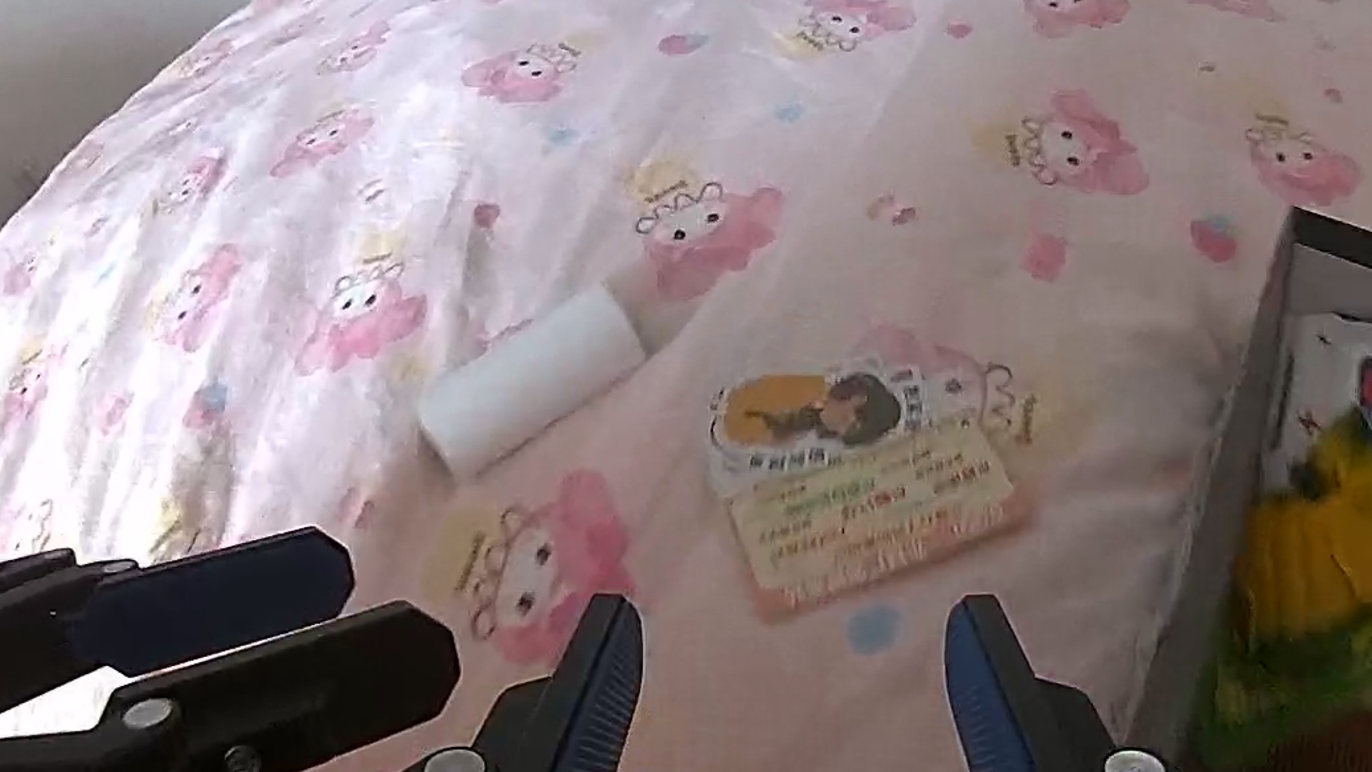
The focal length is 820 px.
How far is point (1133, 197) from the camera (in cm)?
39.8
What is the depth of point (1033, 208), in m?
0.400
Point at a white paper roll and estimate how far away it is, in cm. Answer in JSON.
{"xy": [570, 352], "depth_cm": 34.0}
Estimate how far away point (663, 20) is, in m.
0.546
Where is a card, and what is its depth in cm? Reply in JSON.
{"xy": [901, 502], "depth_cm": 30.9}
